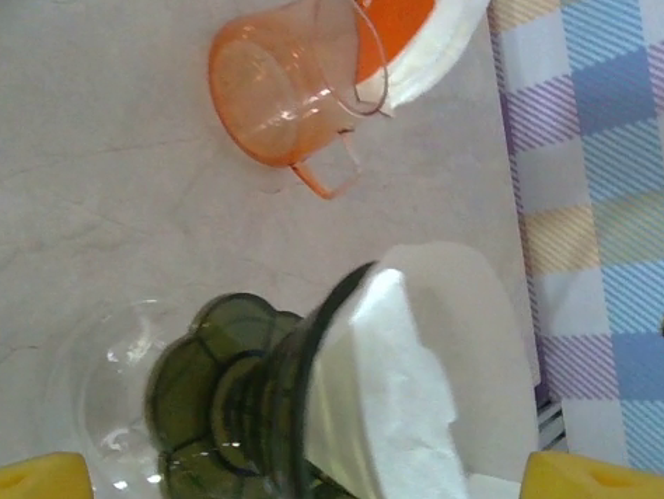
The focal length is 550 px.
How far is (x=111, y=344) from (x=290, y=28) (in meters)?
0.230

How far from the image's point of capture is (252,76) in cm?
37.5

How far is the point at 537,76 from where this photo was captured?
0.788m

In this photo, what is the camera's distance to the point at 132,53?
1.040 feet

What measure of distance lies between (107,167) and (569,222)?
0.647 metres

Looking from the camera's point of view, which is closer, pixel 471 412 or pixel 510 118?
pixel 471 412

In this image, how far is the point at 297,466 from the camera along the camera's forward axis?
5.33 inches

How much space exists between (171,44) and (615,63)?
0.612m

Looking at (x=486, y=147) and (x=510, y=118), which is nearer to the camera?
(x=486, y=147)

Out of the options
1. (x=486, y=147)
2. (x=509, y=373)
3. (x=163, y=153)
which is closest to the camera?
(x=509, y=373)

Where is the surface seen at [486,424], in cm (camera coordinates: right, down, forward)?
(5.7, 6.4, 20.3)

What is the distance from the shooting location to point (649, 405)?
0.708 metres

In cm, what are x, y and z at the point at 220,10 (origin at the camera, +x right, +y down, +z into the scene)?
(-7.6, -16.3, 37.8)

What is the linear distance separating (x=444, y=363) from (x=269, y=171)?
231mm

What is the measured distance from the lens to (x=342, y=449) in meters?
0.164

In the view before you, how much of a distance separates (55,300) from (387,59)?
336mm

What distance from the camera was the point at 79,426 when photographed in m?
0.260

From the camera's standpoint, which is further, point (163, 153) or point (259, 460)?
point (163, 153)

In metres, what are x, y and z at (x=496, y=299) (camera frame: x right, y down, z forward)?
(0.059, 0.018, 0.200)

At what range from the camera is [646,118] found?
0.707m

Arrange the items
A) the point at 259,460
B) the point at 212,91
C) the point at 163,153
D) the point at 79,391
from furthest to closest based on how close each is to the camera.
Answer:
the point at 212,91 > the point at 163,153 > the point at 79,391 > the point at 259,460

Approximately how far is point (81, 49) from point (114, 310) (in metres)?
0.142

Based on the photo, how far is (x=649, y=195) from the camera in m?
0.706
